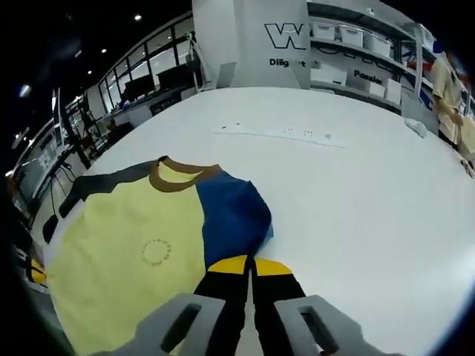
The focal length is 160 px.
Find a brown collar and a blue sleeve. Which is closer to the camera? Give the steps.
Brown collar: at (206, 172), depth: about 23.2 cm
Blue sleeve: at (236, 226), depth: about 14.3 cm
Compare the depths: 14.3 < 23.2
Closer to the camera: blue sleeve
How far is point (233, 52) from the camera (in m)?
1.633
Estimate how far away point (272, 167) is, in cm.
24.0
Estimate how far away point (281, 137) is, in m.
0.310
